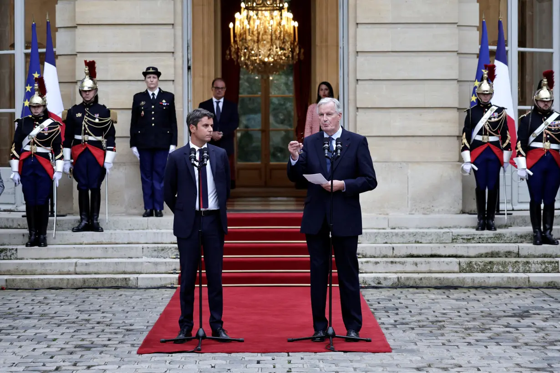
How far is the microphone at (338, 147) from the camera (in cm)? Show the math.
Opposite edges: (339, 137), (337, 157)
True size across the line of sight ≈ 14.8 cm
Size in the image = √((339 − 337)² + (157 − 137)²) = 20 px
Focal length ≈ 1620 px
Depth = focal length × true size / size in the image = 1620 × 14.8 / 20 = 1198.8 cm
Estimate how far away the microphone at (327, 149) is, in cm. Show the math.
Opposite edges: (326, 137), (329, 159)
True size across the line of sight ≈ 16.2 cm
Size in the image = √((329 − 326)² + (159 − 137)²) = 22 px
Depth = focal length × true size / size in the image = 1620 × 16.2 / 22 = 1192.9 cm
